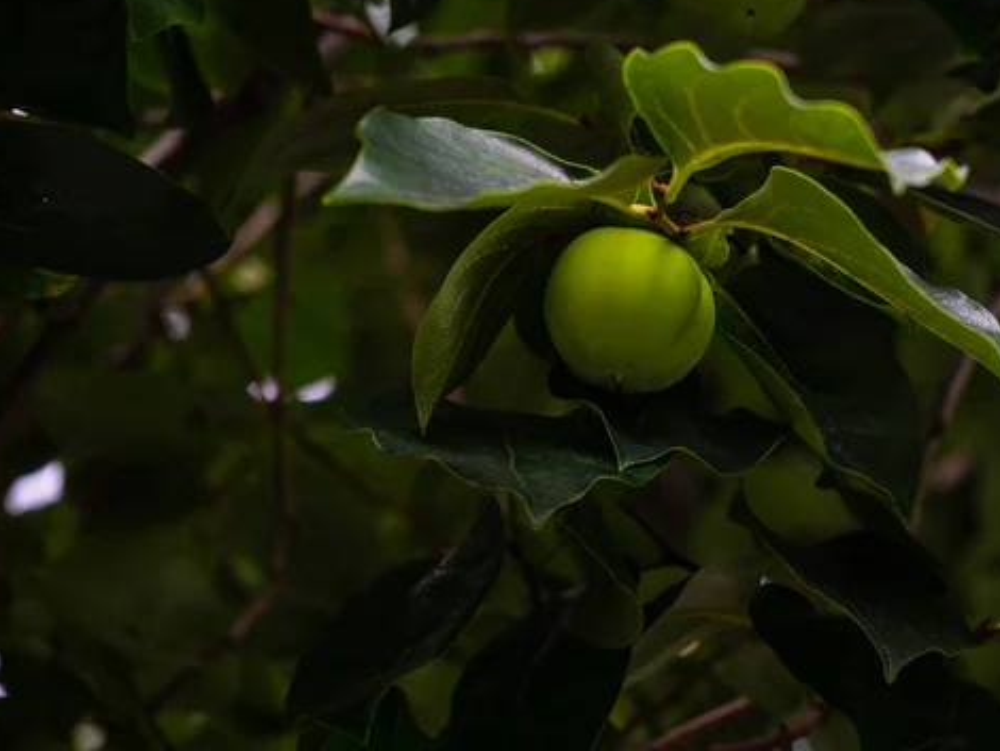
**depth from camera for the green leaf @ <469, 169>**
~25.8 inches.

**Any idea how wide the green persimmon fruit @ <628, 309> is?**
~2.0 inches.

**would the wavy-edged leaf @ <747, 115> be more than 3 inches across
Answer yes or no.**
No.

